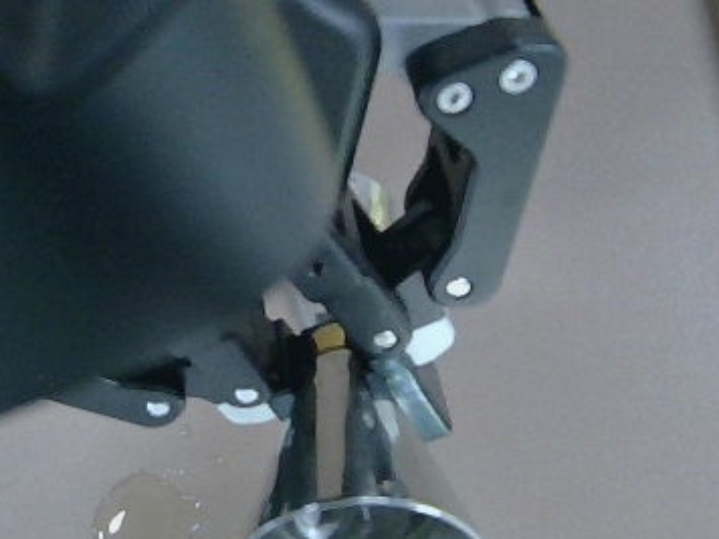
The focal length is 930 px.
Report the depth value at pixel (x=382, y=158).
34.3 centimetres
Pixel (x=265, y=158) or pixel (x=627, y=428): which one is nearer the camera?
pixel (x=265, y=158)
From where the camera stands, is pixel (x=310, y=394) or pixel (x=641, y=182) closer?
pixel (x=310, y=394)
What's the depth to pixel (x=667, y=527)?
36.7 centimetres
